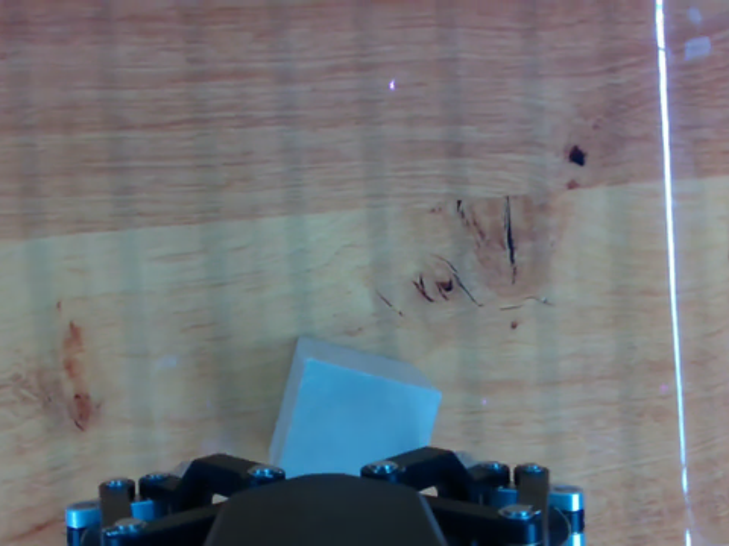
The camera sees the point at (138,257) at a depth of 12.4 inches.
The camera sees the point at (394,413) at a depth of 10.8 inches.
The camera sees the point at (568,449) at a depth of 13.8 inches.
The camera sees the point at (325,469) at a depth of 10.7 inches.
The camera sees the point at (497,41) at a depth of 13.2 inches.
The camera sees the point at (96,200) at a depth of 12.2 inches.
